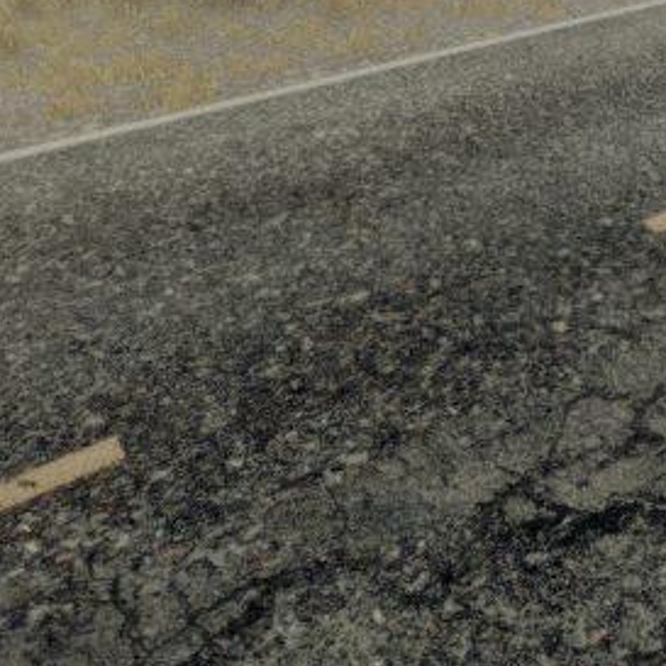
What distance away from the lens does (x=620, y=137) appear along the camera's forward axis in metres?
6.80

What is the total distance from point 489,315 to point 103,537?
266cm

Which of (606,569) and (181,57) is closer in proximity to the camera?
(606,569)

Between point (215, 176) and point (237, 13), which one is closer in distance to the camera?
point (215, 176)

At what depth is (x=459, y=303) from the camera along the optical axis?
520cm

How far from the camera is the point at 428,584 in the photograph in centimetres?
377

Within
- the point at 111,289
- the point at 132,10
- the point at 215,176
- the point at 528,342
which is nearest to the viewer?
the point at 528,342

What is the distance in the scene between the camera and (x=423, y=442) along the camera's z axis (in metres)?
4.37

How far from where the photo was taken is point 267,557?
12.8 feet

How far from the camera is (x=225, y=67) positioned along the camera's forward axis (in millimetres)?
8411

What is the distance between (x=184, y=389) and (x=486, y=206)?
110 inches

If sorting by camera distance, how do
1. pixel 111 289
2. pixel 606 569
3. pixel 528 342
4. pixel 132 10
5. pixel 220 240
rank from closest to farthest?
pixel 606 569
pixel 528 342
pixel 111 289
pixel 220 240
pixel 132 10

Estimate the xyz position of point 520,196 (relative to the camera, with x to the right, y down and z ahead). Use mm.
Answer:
(1534, -1104, 6138)

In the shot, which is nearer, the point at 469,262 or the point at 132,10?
the point at 469,262

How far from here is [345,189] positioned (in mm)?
6297

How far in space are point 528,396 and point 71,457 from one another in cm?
258

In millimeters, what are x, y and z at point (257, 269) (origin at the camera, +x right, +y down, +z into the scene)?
(-498, -448, 5551)

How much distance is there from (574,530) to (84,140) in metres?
5.38

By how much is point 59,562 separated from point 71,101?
5051 mm

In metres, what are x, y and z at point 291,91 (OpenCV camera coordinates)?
(-0.37, -2.39, 7.76)

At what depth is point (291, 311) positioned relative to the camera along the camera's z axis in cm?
521

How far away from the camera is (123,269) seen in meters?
5.60

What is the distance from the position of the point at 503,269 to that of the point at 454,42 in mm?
4541
